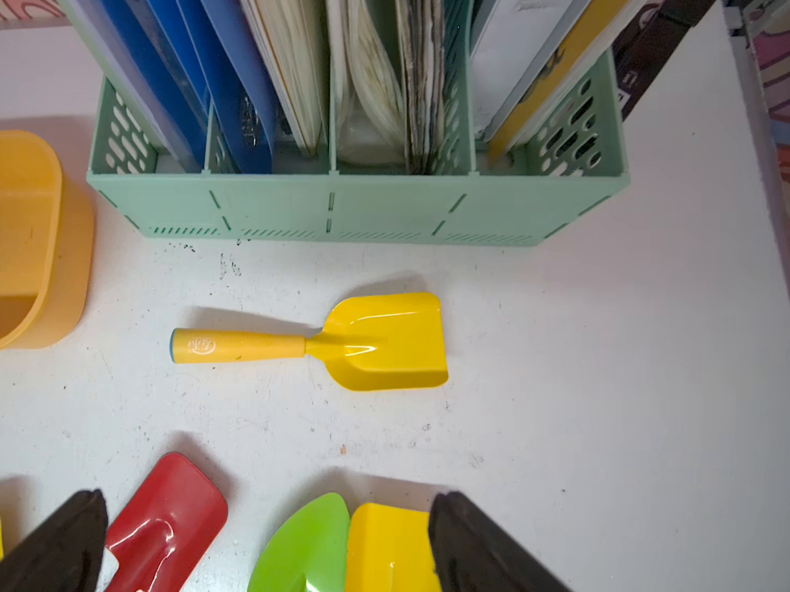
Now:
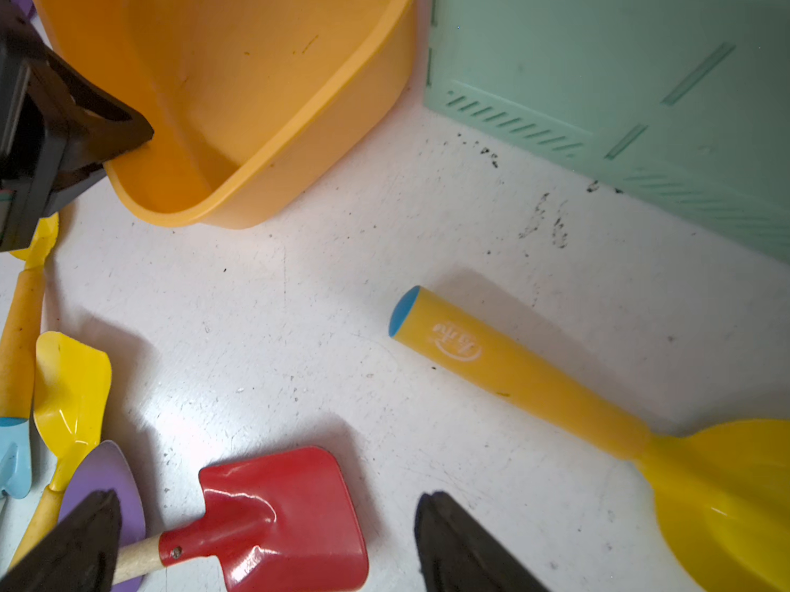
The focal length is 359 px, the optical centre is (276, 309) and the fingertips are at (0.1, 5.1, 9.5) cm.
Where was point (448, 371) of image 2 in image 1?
[221, 365]
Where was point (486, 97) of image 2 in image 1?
[166, 224]
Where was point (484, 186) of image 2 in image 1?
[193, 263]
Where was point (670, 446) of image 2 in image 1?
[316, 338]
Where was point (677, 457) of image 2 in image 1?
[321, 341]
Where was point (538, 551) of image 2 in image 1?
[303, 427]
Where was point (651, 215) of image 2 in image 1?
[266, 244]
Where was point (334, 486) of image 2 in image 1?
[192, 473]
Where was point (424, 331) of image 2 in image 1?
[185, 348]
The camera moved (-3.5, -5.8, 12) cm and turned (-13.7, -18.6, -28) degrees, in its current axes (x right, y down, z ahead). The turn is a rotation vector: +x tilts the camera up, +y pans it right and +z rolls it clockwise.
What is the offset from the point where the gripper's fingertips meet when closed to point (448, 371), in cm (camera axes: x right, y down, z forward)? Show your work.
In image 1: (221, 365)
Lens distortion: small
With the camera's turn undone = (221, 365) rotated by (13.7, 18.6, 28) degrees = (336, 277)
Parallax in x = 336 - 448 = -112 px
Pixels from centre = 336 - 276 = 60 px
Depth = (focal length * move right - pixels from centre * move ahead) / parallax = (359 * (-3.5) - 60 * 12) / (-112) = (-1256.5 - 720) / (-112) = -1976.5 / (-112) = 17.6 cm
Right of the camera: about 8.5 cm
Down from the camera: about 2.8 cm
From the fingertips = (right, down, depth) - fingertips = (8.5, 2.8, 17.6) - (0.1, 5.1, 9.5) = (8.4, -2.3, 8.1) cm
Is that point where the fingertips would close? no
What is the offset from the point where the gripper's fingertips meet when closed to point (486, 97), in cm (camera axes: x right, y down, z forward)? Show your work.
In image 1: (166, 224)
Lens distortion: small
With the camera's turn undone = (166, 224) rotated by (13.7, 18.6, 28) degrees = (355, 115)
Parallax in x = 355 - 486 = -131 px
Pixels from centre = 355 - 276 = 79 px
Depth = (focal length * move right - pixels from centre * move ahead) / parallax = (359 * (-3.5) - 79 * 12) / (-131) = (-1256.5 - 948) / (-131) = -2204.5 / (-131) = 16.8 cm
Right of the camera: about 9.8 cm
Down from the camera: about -9.3 cm
From the fingertips = (right, down, depth) - fingertips = (9.8, -9.3, 16.8) - (0.1, 5.1, 9.5) = (9.7, -14.4, 7.3) cm
Is that point where the fingertips would close? no
